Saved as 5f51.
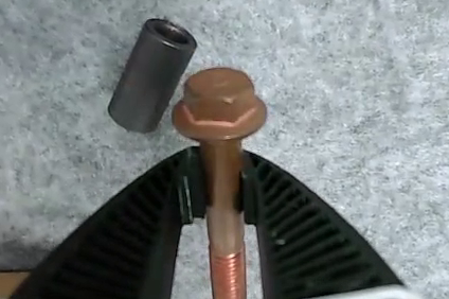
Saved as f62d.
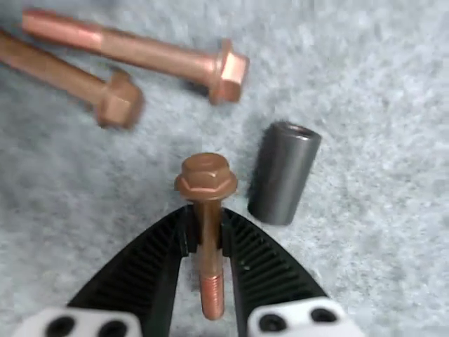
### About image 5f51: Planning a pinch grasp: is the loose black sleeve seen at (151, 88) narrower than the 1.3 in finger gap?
yes

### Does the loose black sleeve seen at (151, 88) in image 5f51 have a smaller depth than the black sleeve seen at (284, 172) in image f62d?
no

